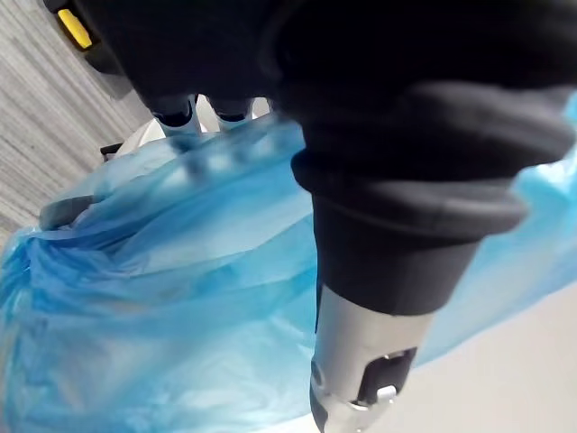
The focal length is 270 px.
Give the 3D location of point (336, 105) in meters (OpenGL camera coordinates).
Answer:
(0.009, 0.026, -0.060)

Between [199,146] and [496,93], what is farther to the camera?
[199,146]

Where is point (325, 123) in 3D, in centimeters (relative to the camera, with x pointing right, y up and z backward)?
(0.7, 2.3, -6.2)

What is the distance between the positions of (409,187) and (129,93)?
4.537 feet

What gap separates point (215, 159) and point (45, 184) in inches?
32.76

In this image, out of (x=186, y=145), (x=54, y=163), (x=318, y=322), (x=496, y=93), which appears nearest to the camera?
(x=496, y=93)

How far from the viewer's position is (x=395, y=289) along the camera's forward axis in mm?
70

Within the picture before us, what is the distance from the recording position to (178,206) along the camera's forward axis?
133 mm

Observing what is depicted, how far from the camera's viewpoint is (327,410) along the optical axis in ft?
0.268

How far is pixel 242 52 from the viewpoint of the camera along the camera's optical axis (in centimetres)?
7.3

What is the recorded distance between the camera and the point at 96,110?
92.4cm

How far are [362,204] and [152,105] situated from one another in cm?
9.8

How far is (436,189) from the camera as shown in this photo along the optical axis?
0.060m

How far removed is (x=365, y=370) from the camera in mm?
82

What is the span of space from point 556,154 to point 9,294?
21.4 centimetres

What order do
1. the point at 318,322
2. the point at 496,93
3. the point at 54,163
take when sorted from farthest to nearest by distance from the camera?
1. the point at 54,163
2. the point at 318,322
3. the point at 496,93

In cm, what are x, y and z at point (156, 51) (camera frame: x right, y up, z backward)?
(-4.2, 5.3, -8.3)

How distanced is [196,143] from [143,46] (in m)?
0.051

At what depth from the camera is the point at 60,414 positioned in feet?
0.446

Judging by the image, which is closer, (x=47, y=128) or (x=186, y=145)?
(x=186, y=145)

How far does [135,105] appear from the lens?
1136mm

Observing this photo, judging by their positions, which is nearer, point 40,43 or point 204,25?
point 204,25
